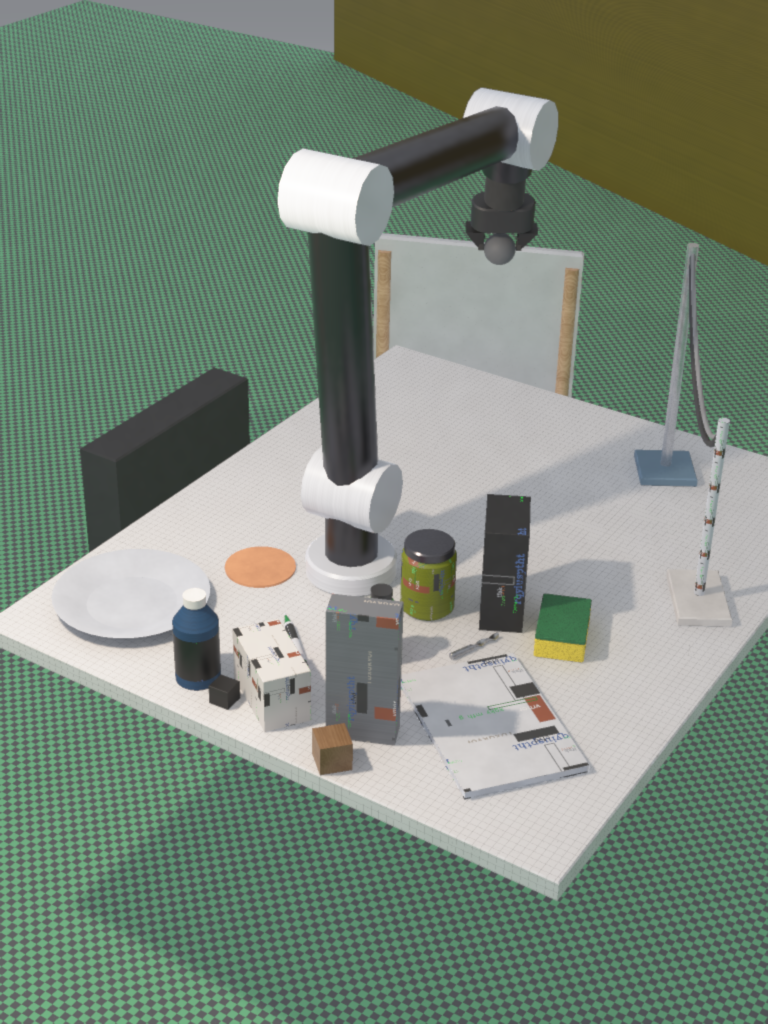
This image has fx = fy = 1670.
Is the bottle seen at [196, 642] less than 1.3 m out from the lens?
no

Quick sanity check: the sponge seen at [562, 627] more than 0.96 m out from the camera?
yes

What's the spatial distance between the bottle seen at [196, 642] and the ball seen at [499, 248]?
roughly 0.8 m

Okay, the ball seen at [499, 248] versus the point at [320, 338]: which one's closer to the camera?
the point at [320, 338]

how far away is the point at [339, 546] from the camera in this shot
roughly 2.4 m

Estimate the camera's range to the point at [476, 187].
roughly 6.0 m

